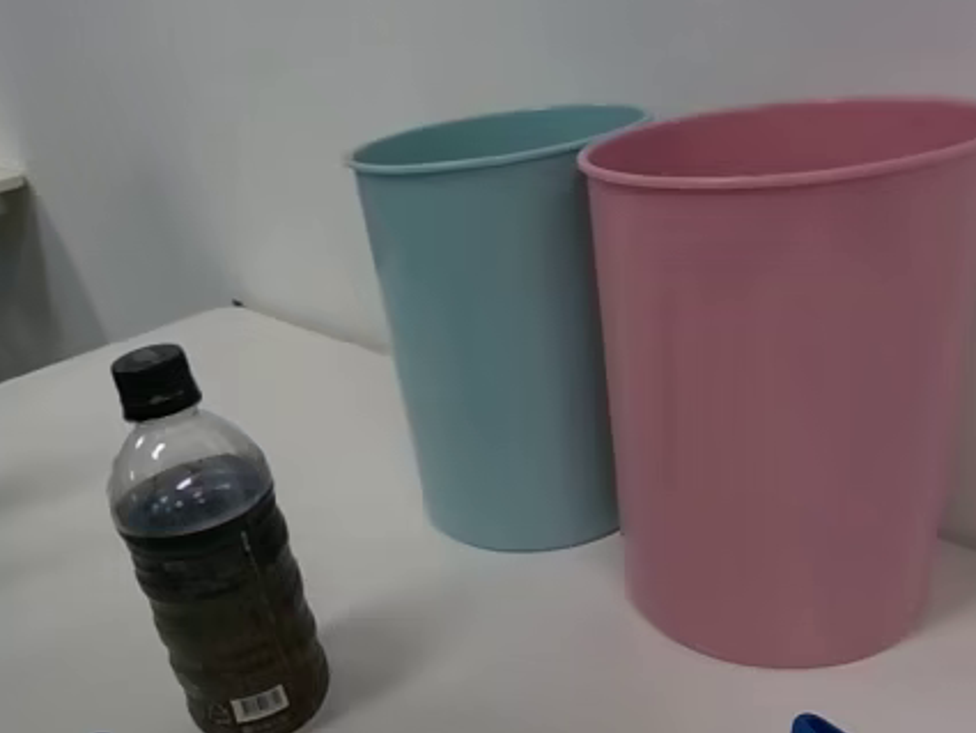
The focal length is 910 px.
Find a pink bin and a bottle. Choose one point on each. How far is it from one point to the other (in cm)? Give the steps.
Pink bin: at (786, 343), depth ≈ 33.2 cm
Bottle: at (200, 518), depth ≈ 36.0 cm
Difference in the image plane ≈ 23.2 cm
Depth difference = 36.0 − 33.2 = 2.8 cm
Total distance = √(difference in the image plane² + depth difference²) = √(23.2² + 2.8²) = 23.4 cm
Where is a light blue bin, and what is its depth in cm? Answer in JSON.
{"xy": [483, 263], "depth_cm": 43.9}
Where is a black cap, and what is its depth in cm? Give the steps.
Pixel: (161, 380)
Edge pixels: (119, 393), (189, 369)
Apparent size = √((189 − 119)² + (393 − 369)²) = 74 px
True size ≈ 2.8 cm
Distance = focal length × true size ÷ apparent size = 910 × 2.8 ÷ 74 = 34.4 cm
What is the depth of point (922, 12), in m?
0.392
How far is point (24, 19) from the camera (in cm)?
125.5
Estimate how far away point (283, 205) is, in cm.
90.1
